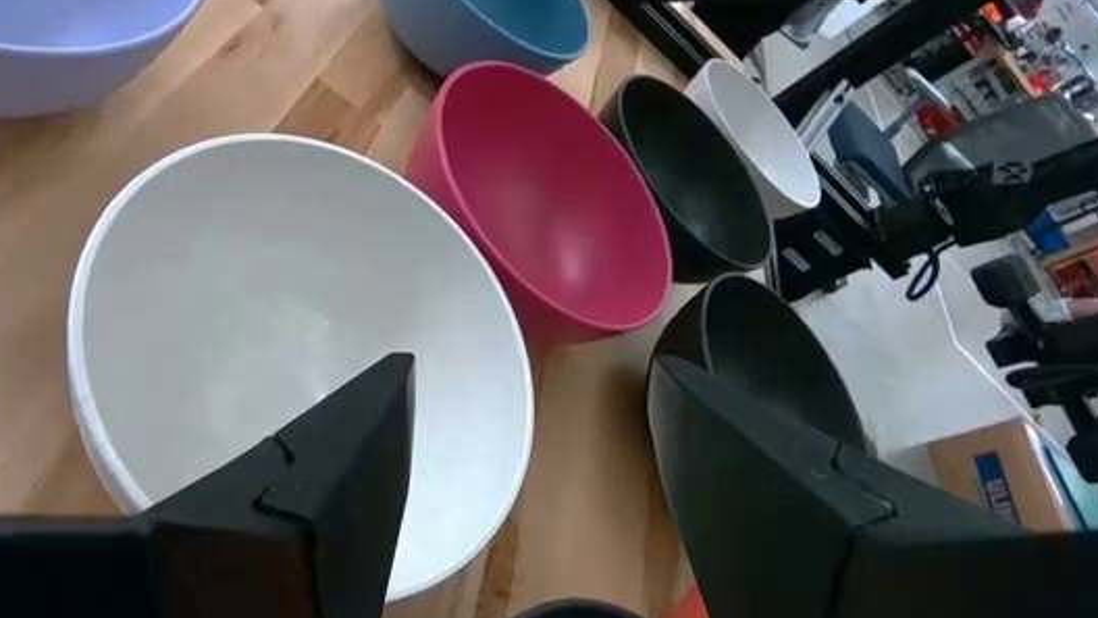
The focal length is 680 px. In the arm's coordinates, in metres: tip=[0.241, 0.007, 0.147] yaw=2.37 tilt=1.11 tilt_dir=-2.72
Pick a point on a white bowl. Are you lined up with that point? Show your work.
White bowl: pixel (277, 267)
Going straight down, the gripper lands at: (204, 577)
Offset right in the picture: about -0.007 m (measured parallel to the ground, though from here the point appears right of the landing spot)
Offset up in the picture: about 0.106 m
Picture right, in the arm's axes = (cos(yaw), sin(yaw)) = (cos(2.37), sin(2.37)) = (-0.717, 0.697)
Picture up, in the arm's axes = (-sin(yaw), cos(yaw)) = (-0.697, -0.717)
Move = offset right * picture right + offset up * picture up = -0.007 * (-0.717, 0.697) + 0.106 * (-0.697, -0.717) = (-0.069, -0.081) m
New position = tip + move = (0.241, 0.007) + (-0.069, -0.081) = (0.172, -0.074) m
Length of the move = sqrt((-0.069)^2 + (-0.081)^2) = 0.106 m
Lined up (within 0.02 m)? 0.106 >= 0.02, so no
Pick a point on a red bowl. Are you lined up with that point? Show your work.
Red bowl: pixel (523, 165)
Going straight down, the gripper lands at: (204, 577)
Offset right in the picture: about 0.121 m
Offset up in the picture: about 0.237 m
Picture right, in the arm's axes = (cos(yaw), sin(yaw)) = (cos(2.37), sin(2.37)) = (-0.717, 0.697)
Picture up, in the arm's axes = (-sin(yaw), cos(yaw)) = (-0.697, -0.717)
Move = offset right * picture right + offset up * picture up = 0.121 * (-0.717, 0.697) + 0.237 * (-0.697, -0.717) = (-0.252, -0.086) m
New position = tip + move = (0.241, 0.007) + (-0.252, -0.086) = (-0.011, -0.079) m
Length of the move = sqrt((-0.252)^2 + (-0.086)^2) = 0.266 m
Lined up (within 0.02 m)? 0.266 >= 0.02, so no
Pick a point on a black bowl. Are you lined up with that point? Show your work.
Black bowl: pixel (689, 161)
Going straight down, the gripper lands at: (204, 577)
Offset right in the picture: about 0.275 m
Offset up in the picture: about 0.324 m
Picture right, in the arm's axes = (cos(yaw), sin(yaw)) = (cos(2.37), sin(2.37)) = (-0.717, 0.697)
Picture up, in the arm's axes = (-sin(yaw), cos(yaw)) = (-0.697, -0.717)
Move = offset right * picture right + offset up * picture up = 0.275 * (-0.717, 0.697) + 0.324 * (-0.697, -0.717) = (-0.423, -0.041) m
New position = tip + move = (0.241, 0.007) + (-0.423, -0.041) = (-0.182, -0.034) m
Length of the move = sqrt((-0.423)^2 + (-0.041)^2) = 0.425 m
Lined up (within 0.02 m)? 0.425 >= 0.02, so no
